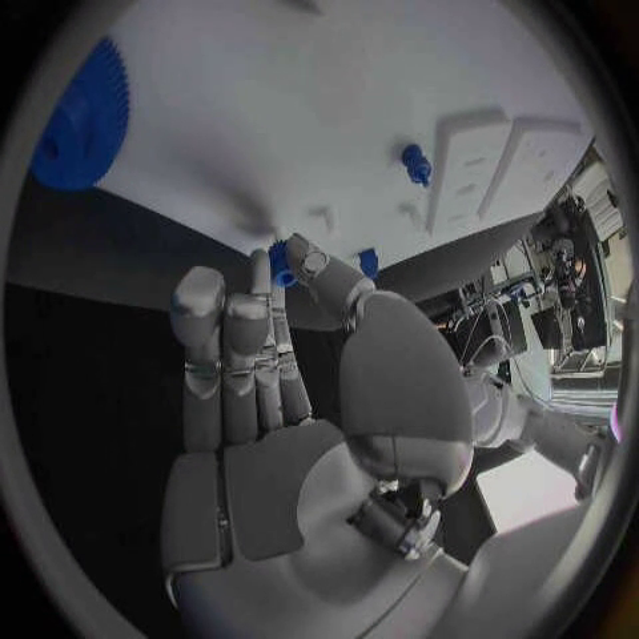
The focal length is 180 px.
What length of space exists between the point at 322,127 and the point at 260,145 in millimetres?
31

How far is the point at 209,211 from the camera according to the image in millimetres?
94

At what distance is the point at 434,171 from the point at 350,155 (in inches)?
2.50

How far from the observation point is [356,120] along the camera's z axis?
65 millimetres

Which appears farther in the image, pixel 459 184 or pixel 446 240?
pixel 446 240

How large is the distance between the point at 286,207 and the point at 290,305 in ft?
0.683

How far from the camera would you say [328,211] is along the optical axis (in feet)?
0.397

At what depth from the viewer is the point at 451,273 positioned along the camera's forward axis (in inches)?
13.18

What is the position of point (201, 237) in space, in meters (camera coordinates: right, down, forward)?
(-0.087, -0.050, 0.116)

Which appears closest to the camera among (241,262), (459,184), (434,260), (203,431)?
(203,431)

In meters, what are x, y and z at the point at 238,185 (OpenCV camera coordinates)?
(-0.044, -0.060, 0.086)

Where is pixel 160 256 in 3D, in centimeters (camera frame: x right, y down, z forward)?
(-13.3, -4.3, 11.5)

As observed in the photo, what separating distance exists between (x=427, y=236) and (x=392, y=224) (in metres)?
0.066

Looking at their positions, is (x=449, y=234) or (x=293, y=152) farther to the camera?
(x=449, y=234)

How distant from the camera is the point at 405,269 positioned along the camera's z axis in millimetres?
265

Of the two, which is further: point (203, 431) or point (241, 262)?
point (241, 262)

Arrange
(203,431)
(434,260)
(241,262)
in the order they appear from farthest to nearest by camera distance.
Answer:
(434,260)
(241,262)
(203,431)

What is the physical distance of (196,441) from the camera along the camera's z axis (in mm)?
62

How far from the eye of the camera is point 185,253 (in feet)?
0.410

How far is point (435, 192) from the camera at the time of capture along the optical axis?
0.349ft

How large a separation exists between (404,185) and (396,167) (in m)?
0.020

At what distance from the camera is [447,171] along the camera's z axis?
0.282ft

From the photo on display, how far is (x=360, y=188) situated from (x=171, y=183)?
0.380 feet
